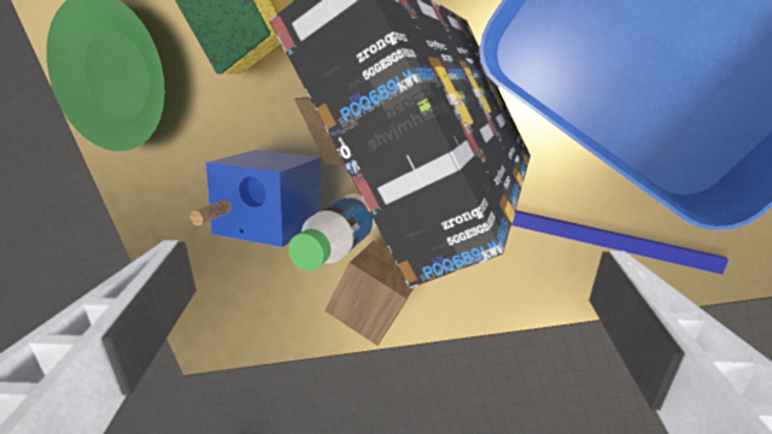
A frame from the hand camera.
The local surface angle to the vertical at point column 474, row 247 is 90 deg.
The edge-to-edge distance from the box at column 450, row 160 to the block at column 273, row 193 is 5.2 in.
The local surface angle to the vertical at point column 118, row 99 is 90 deg.
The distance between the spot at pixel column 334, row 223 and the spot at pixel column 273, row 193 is 2.3 in.
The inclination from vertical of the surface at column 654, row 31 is 90 deg.
